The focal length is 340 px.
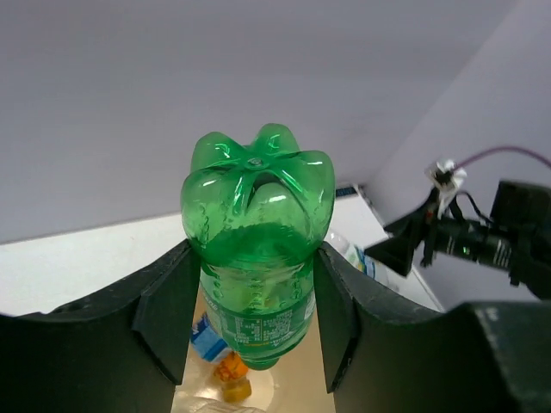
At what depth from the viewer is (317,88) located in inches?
20.59

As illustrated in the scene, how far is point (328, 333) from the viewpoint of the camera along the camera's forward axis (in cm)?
10.9

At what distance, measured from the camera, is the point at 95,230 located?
1.856ft

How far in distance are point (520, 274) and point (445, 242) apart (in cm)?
9.4

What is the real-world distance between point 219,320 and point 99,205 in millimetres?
440

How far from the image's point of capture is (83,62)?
346 mm

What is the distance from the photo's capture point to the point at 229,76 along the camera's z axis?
43.6 cm

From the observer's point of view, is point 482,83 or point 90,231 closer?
point 90,231

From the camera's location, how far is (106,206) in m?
0.536

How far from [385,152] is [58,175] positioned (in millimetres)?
661

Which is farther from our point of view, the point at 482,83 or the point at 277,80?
the point at 482,83

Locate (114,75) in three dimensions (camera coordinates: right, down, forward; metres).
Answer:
(-0.171, -0.149, 0.370)

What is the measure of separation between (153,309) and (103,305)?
16 millimetres

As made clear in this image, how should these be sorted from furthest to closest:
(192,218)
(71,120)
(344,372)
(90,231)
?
1. (90,231)
2. (71,120)
3. (192,218)
4. (344,372)

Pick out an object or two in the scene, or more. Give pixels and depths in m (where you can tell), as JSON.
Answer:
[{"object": "orange bottle", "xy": [231, 372], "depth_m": 0.441}, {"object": "green bottle", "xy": [258, 214], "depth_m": 0.119}, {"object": "cream bin", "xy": [304, 379], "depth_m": 0.532}, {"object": "blue-labelled clear bottle", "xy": [207, 338]}]

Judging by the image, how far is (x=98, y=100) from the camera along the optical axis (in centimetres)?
38.6

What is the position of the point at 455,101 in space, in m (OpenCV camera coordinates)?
(0.370, -0.214, 0.666)

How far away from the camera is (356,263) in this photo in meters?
0.621
